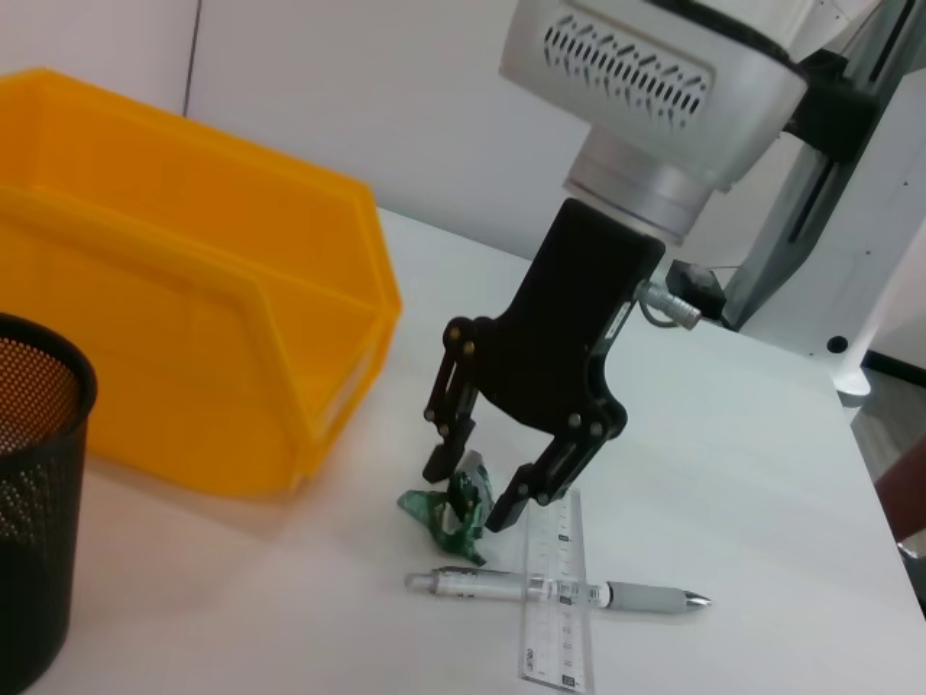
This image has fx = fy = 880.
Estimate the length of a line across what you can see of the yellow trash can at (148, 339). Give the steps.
Actual size ≈ 16.9 cm
Endpoints: (107, 456), (222, 134)
Size in pixels = √((222 − 107)² + (456 − 134)²) = 342 px
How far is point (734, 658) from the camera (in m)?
0.403
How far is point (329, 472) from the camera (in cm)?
43.4
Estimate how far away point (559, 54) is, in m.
0.285
